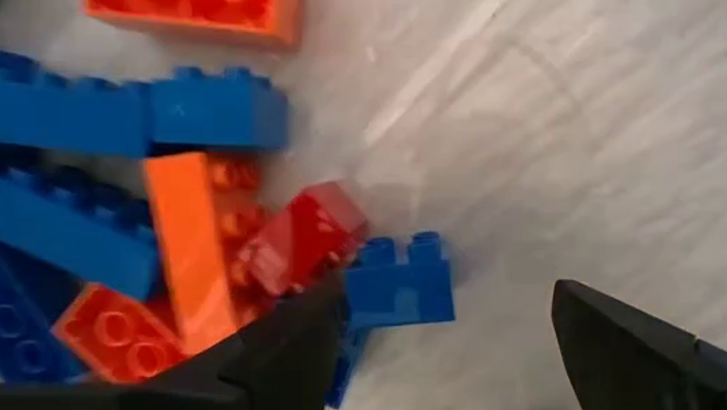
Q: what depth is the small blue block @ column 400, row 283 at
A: 128 mm
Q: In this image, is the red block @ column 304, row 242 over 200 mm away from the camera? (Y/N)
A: N
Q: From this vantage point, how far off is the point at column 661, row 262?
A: 148 mm
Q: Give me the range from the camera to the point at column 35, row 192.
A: 152 mm
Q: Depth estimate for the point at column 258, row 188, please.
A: 171 mm
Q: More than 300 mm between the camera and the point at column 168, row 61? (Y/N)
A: N
